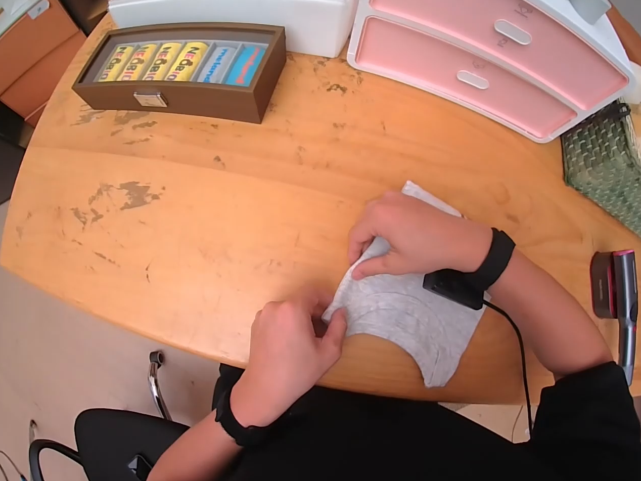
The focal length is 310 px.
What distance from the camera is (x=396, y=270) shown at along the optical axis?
30.4cm

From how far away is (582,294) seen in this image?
0.379 m

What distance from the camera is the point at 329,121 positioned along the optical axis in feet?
1.283

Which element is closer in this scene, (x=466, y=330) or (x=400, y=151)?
(x=466, y=330)

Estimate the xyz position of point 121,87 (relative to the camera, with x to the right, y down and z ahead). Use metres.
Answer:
(-0.273, -0.212, 0.322)

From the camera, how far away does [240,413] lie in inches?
9.92

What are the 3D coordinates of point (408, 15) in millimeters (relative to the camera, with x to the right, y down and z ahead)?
(97, -264, 281)

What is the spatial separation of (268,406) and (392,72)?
44.0 cm

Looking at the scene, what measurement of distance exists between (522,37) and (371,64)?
21.6 centimetres

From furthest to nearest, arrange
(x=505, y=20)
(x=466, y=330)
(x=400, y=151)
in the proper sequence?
(x=400, y=151), (x=466, y=330), (x=505, y=20)

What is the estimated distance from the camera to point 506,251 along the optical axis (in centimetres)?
25.7

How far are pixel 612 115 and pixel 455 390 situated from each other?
1.561ft

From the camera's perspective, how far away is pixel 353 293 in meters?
0.348

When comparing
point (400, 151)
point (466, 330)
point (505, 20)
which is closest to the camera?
point (505, 20)

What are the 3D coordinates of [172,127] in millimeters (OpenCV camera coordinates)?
(-207, -160, 379)

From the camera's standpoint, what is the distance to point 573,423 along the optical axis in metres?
0.481

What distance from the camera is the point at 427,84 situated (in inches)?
15.29

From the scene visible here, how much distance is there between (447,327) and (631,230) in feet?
1.611

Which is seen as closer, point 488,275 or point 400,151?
point 488,275

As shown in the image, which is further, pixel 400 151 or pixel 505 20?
pixel 400 151

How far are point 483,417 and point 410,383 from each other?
1.040m

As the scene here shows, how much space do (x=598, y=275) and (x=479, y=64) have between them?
0.393 metres

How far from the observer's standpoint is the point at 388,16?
29.0 centimetres
